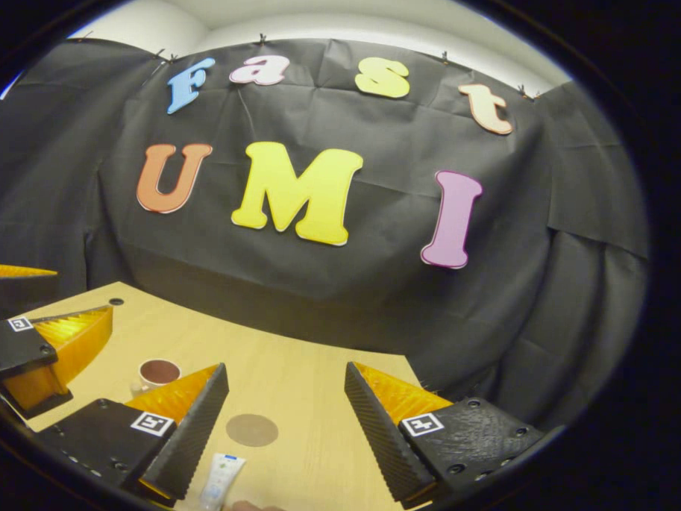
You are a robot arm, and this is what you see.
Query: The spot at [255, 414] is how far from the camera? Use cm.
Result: Roughly 33.8 cm.
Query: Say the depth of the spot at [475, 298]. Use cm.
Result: Roughly 67.8 cm.
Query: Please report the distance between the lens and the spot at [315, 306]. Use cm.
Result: Roughly 67.9 cm.
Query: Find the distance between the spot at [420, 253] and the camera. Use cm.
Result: Roughly 66.1 cm.
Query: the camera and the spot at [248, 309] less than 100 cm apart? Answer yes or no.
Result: Yes.
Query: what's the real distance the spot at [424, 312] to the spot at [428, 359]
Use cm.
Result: Roughly 19.9 cm.
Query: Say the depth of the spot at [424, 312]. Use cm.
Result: Roughly 68.7 cm.
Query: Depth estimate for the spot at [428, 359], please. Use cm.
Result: Roughly 70.0 cm.
